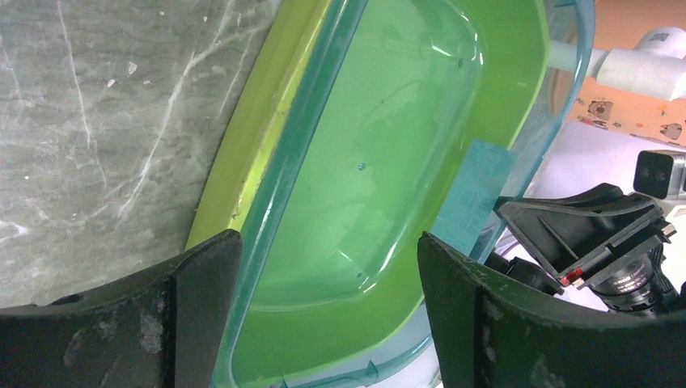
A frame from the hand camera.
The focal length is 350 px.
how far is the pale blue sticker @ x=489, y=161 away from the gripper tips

9.8 in

